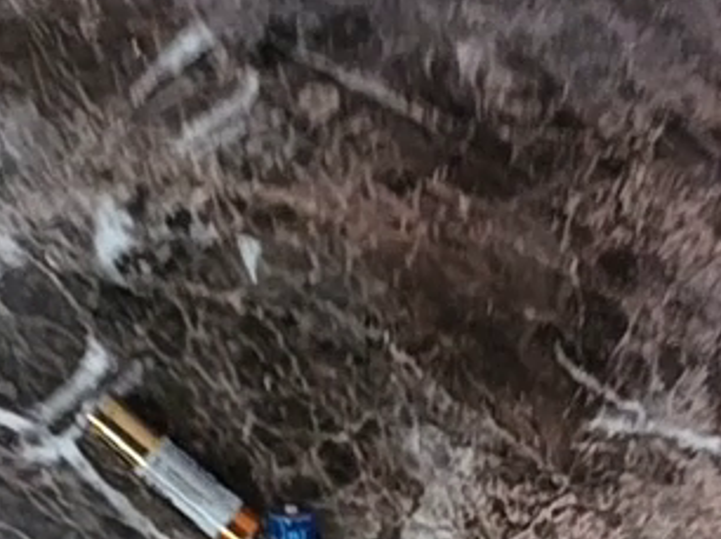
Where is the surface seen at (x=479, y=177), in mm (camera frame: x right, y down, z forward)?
(26, -20, 174)

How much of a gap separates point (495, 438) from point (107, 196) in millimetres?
100

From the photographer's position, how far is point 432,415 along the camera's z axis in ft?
0.56

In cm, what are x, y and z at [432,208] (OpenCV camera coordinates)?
(1.5, -1.3, 17.3)

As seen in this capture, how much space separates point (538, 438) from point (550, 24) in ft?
0.30

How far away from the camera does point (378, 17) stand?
0.17 meters

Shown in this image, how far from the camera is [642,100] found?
0.579 feet

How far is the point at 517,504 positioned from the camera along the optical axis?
0.563 ft

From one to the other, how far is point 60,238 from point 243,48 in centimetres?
5.8

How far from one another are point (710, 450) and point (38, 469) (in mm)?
155

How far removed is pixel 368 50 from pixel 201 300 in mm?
66

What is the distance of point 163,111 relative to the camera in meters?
0.17

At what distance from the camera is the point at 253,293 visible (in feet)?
0.56

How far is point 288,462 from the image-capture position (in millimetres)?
170

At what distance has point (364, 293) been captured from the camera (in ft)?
0.56

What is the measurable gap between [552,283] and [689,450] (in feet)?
0.17

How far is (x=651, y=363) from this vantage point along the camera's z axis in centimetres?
17.4

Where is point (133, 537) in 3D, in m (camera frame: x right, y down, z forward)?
(-0.050, 0.059, 0.168)
